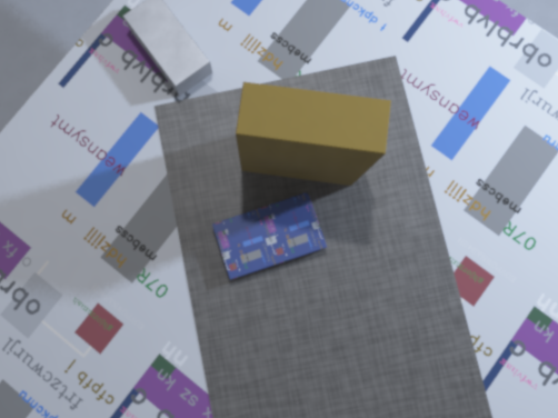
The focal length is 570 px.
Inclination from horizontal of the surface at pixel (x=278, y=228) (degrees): 0°
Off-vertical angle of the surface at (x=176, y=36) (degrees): 90°
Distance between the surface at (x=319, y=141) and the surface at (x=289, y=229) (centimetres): 20cm
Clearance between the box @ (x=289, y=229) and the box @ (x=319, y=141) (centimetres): 2cm
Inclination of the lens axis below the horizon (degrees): 83°
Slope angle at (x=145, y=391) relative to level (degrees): 0°
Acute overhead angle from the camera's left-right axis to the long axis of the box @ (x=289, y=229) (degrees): 19°
